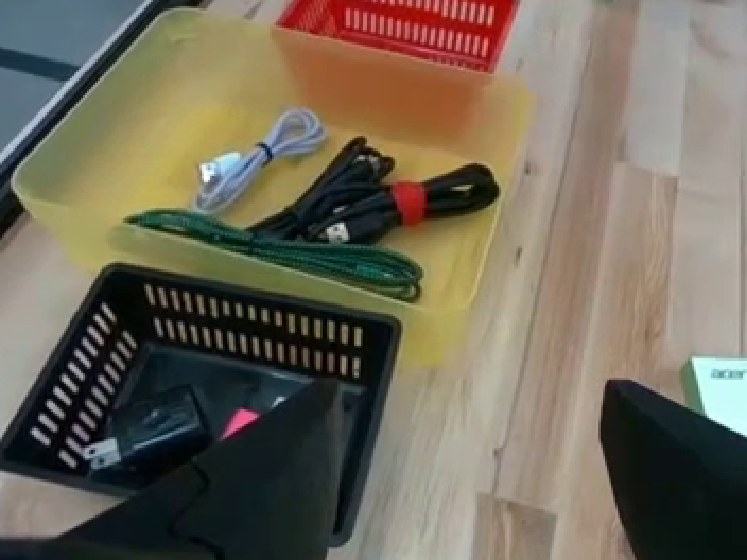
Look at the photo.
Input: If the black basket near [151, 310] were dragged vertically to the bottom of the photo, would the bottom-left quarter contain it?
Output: Yes
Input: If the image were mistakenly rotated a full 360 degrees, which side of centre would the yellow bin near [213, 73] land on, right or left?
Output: Left
